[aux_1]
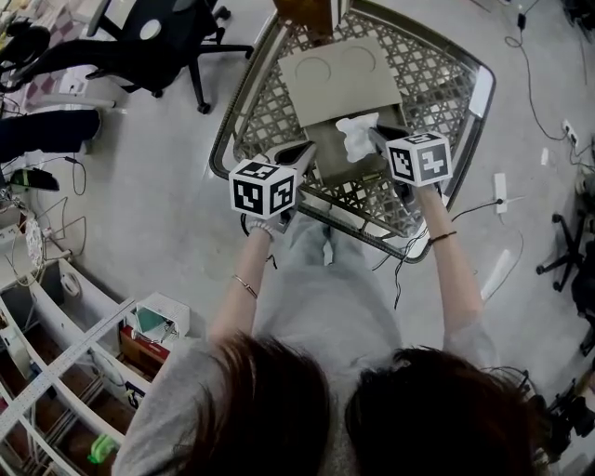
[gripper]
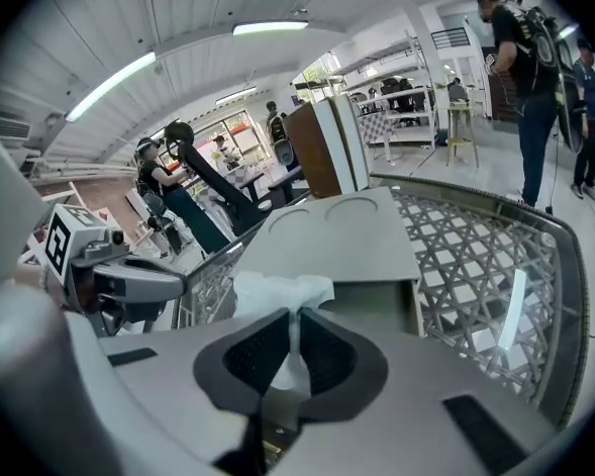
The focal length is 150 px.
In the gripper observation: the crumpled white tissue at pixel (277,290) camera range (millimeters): 116
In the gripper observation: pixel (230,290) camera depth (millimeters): 208
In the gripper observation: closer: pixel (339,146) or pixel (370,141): pixel (339,146)
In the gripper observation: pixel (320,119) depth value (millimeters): 226
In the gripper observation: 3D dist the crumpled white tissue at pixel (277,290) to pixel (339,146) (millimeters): 280
